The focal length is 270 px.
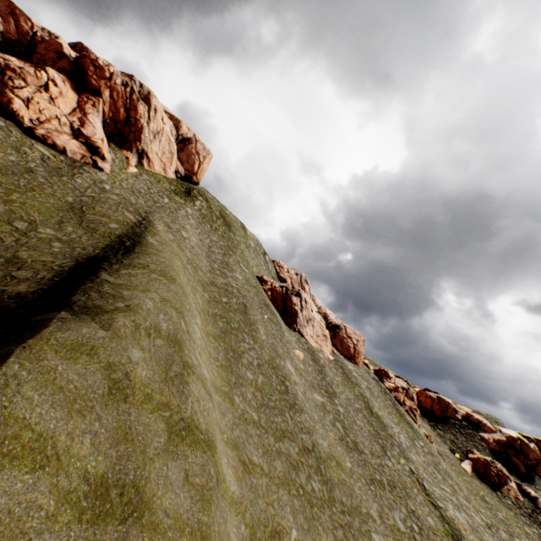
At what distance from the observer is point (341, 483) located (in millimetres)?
21922

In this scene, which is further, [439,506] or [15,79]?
[15,79]

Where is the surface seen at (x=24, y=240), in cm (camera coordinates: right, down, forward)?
(-1696, -207, 1869)

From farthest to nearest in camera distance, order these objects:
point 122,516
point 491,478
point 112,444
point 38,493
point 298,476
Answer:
1. point 491,478
2. point 298,476
3. point 112,444
4. point 122,516
5. point 38,493

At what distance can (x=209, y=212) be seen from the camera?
4953 centimetres

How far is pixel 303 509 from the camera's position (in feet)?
57.4

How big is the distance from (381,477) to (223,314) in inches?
882

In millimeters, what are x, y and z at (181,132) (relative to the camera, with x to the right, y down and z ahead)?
(-16618, -25754, 50406)

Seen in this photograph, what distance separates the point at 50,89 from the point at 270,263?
1890 inches

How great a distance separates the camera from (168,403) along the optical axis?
1238 centimetres

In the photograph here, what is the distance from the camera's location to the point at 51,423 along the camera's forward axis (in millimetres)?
8469

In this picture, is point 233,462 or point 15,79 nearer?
point 233,462

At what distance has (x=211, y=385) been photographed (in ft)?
58.9

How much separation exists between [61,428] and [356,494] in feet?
76.9

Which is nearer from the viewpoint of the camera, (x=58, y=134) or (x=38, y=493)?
(x=38, y=493)

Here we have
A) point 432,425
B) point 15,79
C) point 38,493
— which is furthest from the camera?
point 432,425

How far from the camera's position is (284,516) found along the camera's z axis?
16.0 meters

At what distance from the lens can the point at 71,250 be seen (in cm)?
1958

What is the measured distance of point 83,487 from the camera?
8.28 m

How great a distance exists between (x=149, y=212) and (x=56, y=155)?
10820 millimetres

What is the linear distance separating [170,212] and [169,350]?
2840cm

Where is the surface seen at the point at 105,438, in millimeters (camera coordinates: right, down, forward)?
(-5809, 5898, 9508)

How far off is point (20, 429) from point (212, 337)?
16658 mm
